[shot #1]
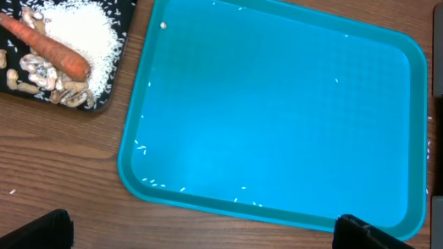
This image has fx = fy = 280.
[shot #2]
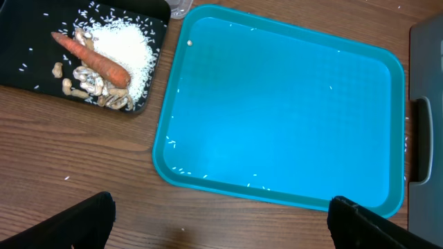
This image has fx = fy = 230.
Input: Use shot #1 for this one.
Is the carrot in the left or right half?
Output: Left.
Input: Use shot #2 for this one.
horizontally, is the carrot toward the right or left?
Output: Left.
